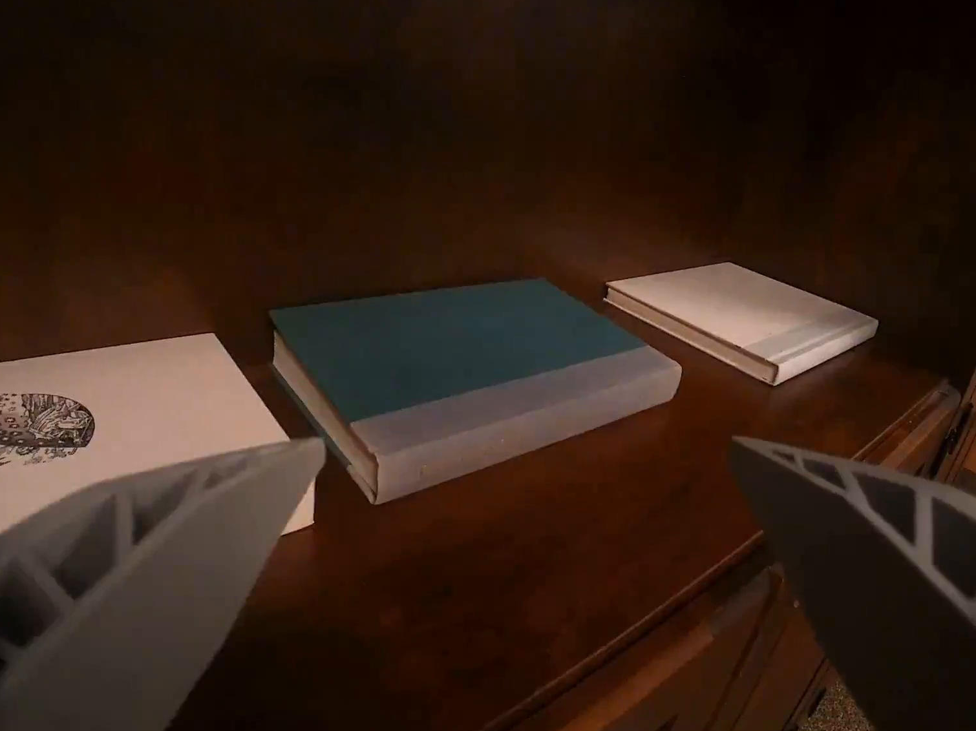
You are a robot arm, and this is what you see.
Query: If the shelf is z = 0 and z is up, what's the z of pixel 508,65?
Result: It's 8.1 inches up.
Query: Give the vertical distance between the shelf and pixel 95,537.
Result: Its height is 6.3 inches.
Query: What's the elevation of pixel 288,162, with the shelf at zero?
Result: Its height is 5.1 inches.
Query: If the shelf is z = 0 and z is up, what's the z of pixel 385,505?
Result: Its height is 0.0 inches.
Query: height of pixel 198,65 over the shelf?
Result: Its height is 7.2 inches.
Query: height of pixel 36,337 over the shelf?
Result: Its height is 1.2 inches.
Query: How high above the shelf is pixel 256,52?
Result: Its height is 7.6 inches.
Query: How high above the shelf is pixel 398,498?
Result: It's 0.0 inches up.
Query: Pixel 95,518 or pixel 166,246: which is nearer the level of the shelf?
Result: Pixel 166,246 is lower.
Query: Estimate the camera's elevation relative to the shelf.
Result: The camera is at 8.9 inches.
